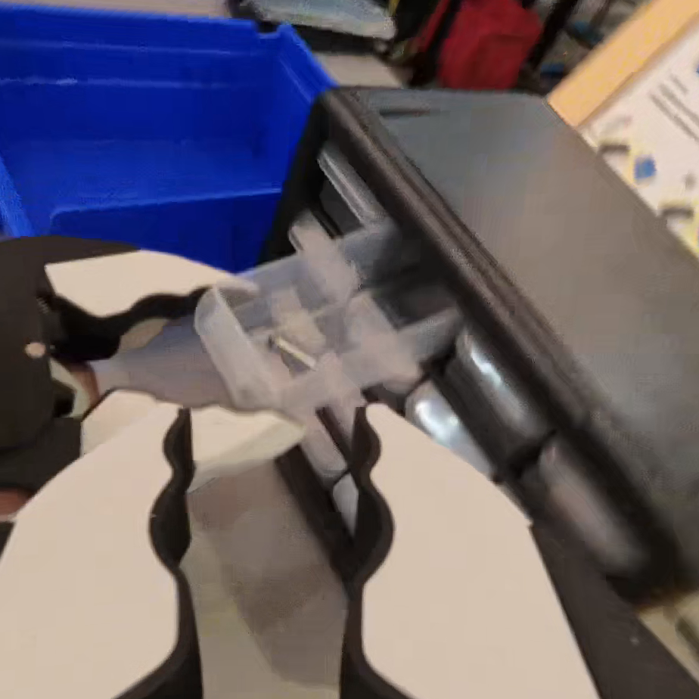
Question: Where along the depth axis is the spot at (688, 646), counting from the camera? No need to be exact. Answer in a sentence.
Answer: The estimated depth of the spot at (688, 646) from the camera is 46cm.

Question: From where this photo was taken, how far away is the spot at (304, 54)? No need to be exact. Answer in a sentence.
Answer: Along the camera's viewing axis, the spot at (304, 54) is 59cm out.

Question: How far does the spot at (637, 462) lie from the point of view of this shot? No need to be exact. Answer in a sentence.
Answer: From the viewpoint of this photo, the spot at (637, 462) is 22cm away.

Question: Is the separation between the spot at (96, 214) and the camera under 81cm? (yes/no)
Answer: Yes.

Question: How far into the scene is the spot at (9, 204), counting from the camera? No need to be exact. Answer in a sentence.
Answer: Looking through the camera, the spot at (9, 204) is about 41cm away.

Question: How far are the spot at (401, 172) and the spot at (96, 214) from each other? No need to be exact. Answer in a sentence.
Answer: Measured point to point, the spot at (401, 172) and the spot at (96, 214) are 19cm apart.

